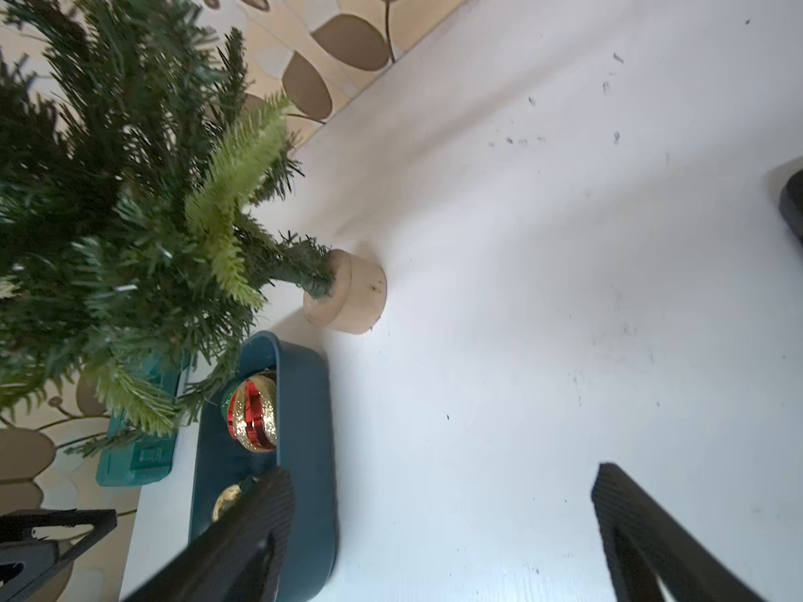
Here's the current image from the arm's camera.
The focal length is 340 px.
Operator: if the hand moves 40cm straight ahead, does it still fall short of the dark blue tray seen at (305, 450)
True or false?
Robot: false
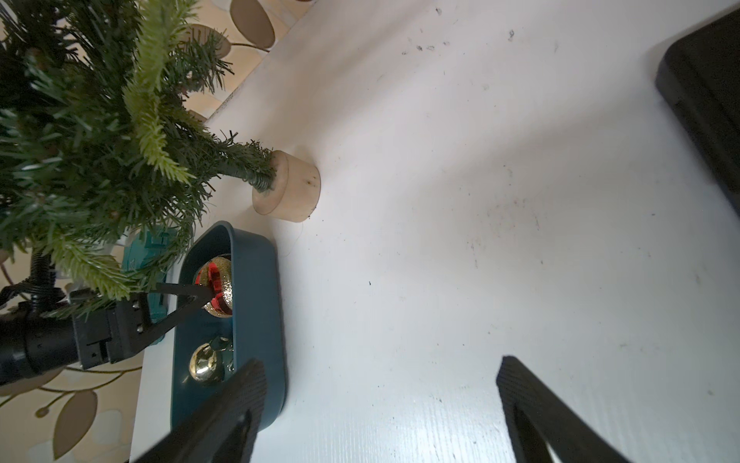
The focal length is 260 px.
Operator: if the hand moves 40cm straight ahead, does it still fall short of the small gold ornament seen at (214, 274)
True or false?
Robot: false
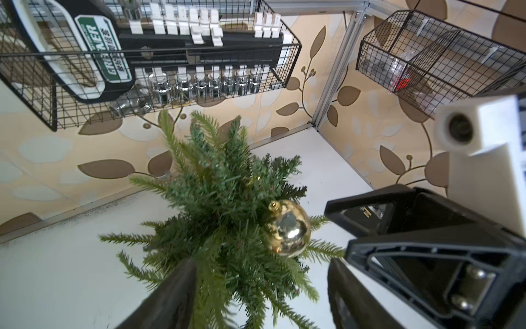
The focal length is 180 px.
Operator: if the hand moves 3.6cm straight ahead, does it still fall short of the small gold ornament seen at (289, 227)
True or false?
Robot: true
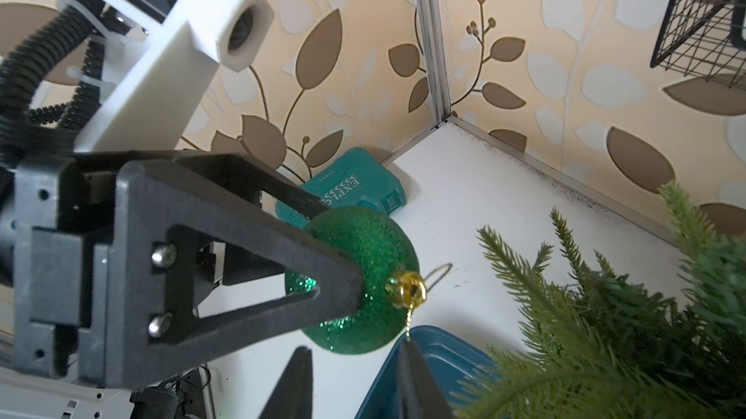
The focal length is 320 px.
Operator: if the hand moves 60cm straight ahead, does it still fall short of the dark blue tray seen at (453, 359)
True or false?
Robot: false
